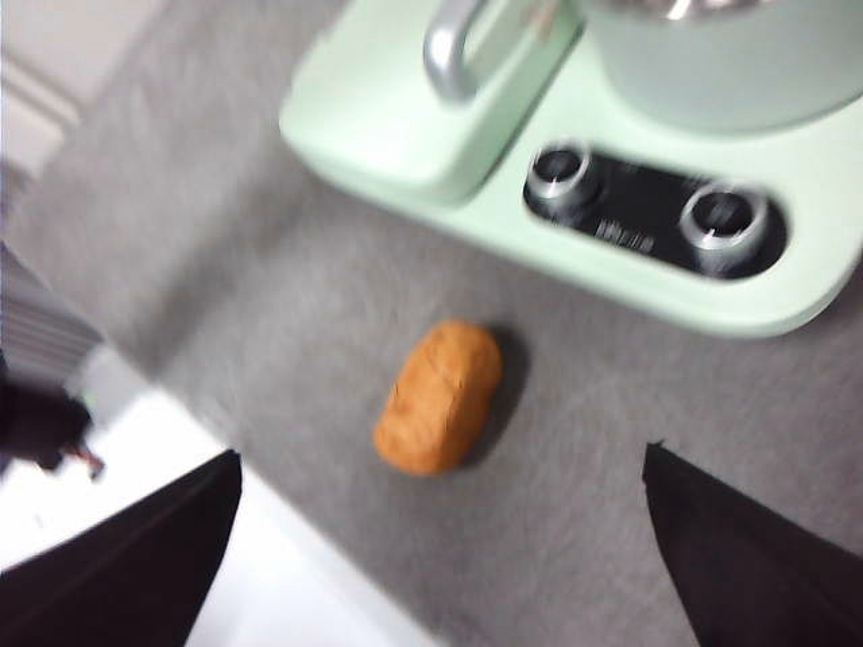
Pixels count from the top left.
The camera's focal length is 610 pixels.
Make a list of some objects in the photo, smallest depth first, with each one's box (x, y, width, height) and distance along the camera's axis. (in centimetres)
- gray cooking pot: [577, 0, 286, 132], 26.1 cm
- orange potato-shaped toy: [374, 319, 128, 155], 32.5 cm
- mint green toy stove: [280, 0, 583, 337], 34.5 cm

